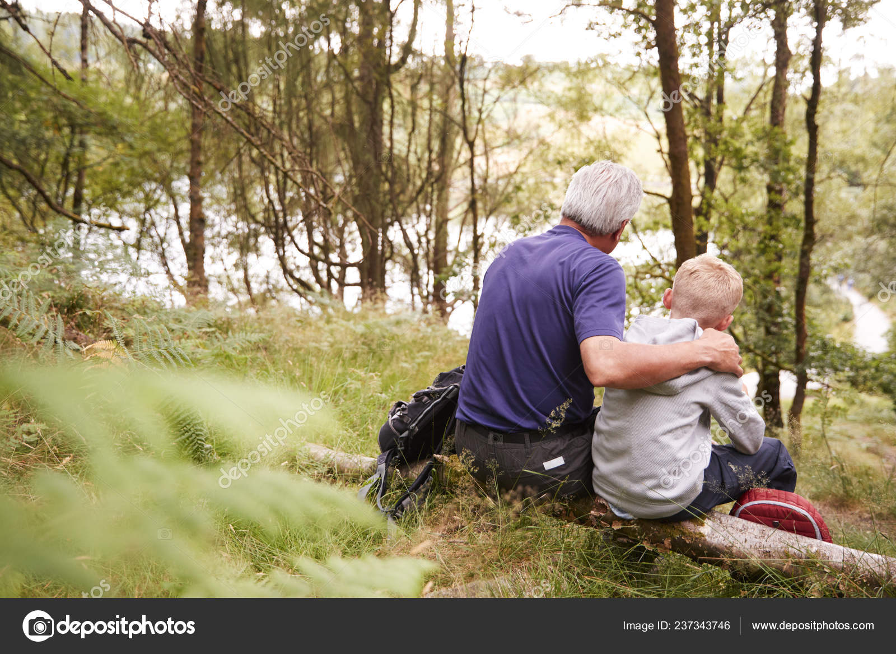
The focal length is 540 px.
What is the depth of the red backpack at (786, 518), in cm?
209.0
